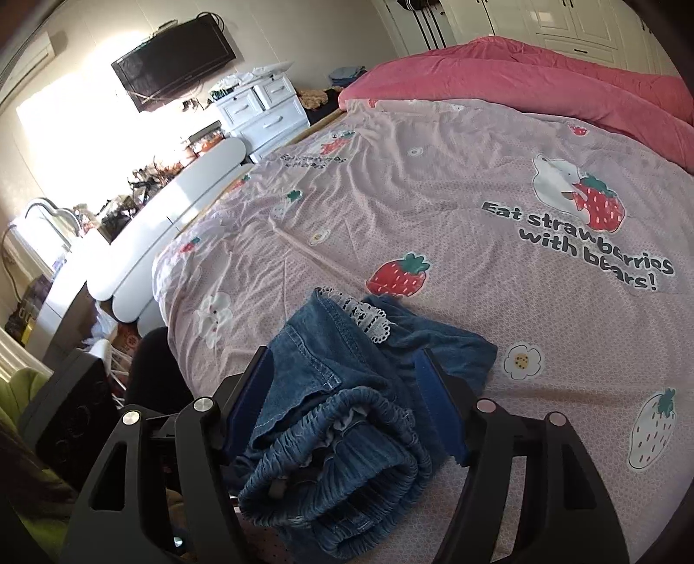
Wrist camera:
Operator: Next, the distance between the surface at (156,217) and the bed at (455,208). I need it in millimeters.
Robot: The Euclidean distance from the surface at (156,217) to the bed at (455,208) measures 1422 millimeters.
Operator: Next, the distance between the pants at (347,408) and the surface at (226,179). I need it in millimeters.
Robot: The Euclidean distance from the pants at (347,408) to the surface at (226,179) measures 1549 millimeters.
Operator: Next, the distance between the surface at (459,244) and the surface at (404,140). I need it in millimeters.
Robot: The Euclidean distance from the surface at (459,244) to the surface at (404,140) measures 331 millimeters.
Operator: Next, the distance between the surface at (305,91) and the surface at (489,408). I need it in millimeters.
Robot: The Euclidean distance from the surface at (305,91) to the surface at (489,408) measures 2094 millimeters.
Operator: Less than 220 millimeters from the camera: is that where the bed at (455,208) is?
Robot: No.
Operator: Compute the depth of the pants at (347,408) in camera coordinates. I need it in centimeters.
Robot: In this image, the depth of the pants at (347,408) is roughly 12.5 centimeters.
